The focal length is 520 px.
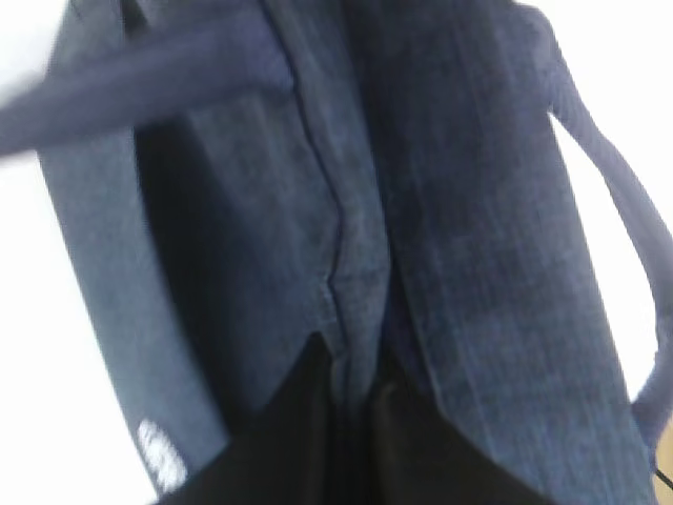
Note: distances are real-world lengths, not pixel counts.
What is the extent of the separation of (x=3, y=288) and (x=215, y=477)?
210mm

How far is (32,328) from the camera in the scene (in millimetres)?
234

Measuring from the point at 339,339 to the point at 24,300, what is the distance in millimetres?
194

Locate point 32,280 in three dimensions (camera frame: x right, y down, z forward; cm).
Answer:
(-13.6, 2.0, 23.4)

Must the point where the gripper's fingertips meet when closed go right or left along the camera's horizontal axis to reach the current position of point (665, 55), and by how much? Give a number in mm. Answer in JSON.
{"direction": "right", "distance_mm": 226}

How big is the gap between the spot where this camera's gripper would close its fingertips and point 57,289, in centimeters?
17.6

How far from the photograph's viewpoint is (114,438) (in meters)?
0.25

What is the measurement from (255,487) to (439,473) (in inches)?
0.92

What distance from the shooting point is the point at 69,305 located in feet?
0.79

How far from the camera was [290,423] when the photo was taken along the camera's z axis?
8.0cm

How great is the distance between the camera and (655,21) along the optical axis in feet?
1.18

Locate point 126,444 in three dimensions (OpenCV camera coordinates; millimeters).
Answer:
(-100, 100, 249)

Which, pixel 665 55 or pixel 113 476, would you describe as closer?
pixel 113 476

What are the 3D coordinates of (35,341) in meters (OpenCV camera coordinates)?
(-0.135, 0.047, 0.234)

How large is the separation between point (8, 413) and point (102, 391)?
0.125ft

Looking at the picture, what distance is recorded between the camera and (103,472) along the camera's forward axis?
243mm

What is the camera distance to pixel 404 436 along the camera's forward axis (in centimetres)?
7.7

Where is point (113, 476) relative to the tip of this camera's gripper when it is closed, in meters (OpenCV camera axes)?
(-0.107, 0.077, 0.125)

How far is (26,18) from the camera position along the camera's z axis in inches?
9.05

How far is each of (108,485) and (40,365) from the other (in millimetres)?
65

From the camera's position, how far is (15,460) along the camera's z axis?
0.23 meters

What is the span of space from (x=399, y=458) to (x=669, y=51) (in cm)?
40.2
